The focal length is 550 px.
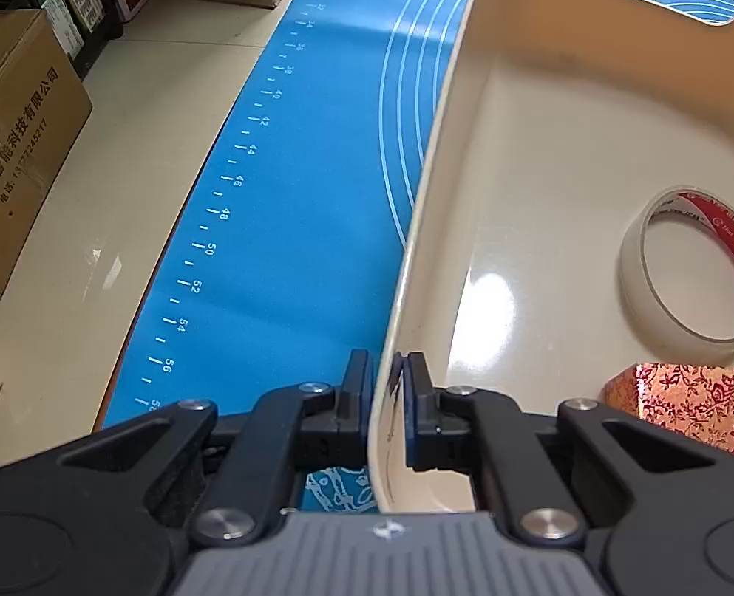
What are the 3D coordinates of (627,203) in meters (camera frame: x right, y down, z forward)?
(0.140, -0.049, 0.271)

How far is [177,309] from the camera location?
0.824 feet

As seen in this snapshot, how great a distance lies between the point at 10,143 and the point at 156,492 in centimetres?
84.1

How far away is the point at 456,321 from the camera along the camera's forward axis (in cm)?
24.7

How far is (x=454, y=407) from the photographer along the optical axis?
10.6 cm

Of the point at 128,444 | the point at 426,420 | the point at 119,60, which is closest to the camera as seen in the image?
the point at 128,444

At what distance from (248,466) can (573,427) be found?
0.05m

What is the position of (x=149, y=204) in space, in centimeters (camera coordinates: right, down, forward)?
(-33.9, -13.9, 80.3)

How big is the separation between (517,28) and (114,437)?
30.2 cm

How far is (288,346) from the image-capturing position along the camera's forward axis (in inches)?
9.67

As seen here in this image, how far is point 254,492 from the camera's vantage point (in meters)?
0.07

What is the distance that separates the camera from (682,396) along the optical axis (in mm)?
190

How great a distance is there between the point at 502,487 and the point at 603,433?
0.02m

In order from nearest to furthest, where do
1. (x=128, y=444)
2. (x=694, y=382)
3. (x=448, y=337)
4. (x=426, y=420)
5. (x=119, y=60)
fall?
1. (x=128, y=444)
2. (x=426, y=420)
3. (x=694, y=382)
4. (x=448, y=337)
5. (x=119, y=60)

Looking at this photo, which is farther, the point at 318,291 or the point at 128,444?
the point at 318,291

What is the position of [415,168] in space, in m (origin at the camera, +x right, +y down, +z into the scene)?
(0.025, -0.067, 0.280)

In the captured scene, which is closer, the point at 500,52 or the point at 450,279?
the point at 450,279

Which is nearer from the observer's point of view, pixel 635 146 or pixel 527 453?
pixel 527 453

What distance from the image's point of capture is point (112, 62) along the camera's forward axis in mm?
927

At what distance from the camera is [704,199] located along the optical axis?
256mm

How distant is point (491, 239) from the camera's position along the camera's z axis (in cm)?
26.3

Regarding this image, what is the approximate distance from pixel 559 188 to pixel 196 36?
91.5 cm

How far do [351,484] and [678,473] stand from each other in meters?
0.17
